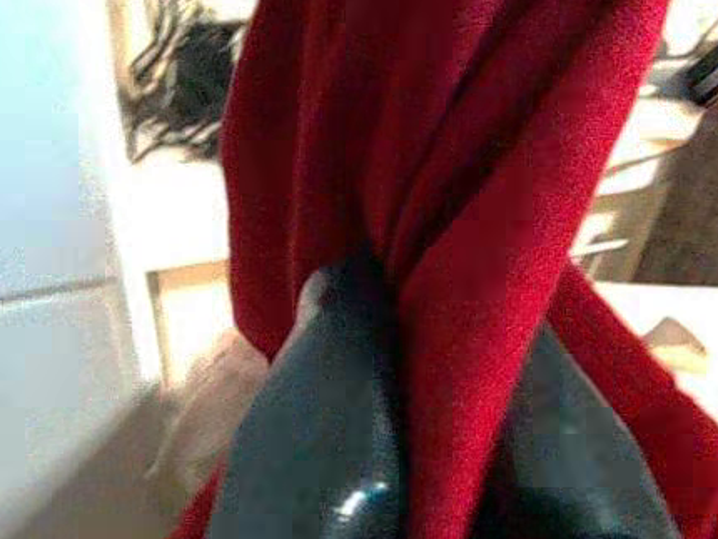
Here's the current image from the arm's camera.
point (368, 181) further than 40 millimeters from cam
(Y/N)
Y.

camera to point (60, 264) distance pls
262 millimeters.

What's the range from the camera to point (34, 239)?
254 millimeters.

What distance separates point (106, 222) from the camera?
262 millimeters.

